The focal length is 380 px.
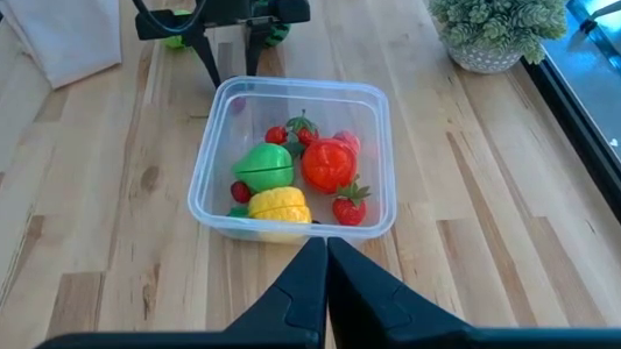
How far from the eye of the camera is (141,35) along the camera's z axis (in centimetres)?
38.8

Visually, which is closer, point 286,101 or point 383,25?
point 286,101

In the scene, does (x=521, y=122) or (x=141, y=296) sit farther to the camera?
(x=521, y=122)

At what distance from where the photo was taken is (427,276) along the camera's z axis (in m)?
0.344

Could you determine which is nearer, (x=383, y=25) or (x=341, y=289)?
(x=341, y=289)

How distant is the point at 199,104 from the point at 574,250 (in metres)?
0.424

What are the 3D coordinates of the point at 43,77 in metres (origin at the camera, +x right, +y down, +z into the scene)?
(-0.343, -0.125, 0.469)

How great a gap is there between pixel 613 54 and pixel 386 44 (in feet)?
6.369

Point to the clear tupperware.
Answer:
(294, 163)

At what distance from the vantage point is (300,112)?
16.16 inches

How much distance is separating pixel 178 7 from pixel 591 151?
571mm

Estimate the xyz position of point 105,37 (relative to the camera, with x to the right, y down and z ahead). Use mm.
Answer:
(-279, -186, 504)

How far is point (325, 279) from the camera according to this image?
78 millimetres

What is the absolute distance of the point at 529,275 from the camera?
350mm

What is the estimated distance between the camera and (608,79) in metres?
1.742

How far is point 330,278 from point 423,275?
0.930 ft

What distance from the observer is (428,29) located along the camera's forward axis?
560 millimetres

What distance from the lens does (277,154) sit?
356 millimetres
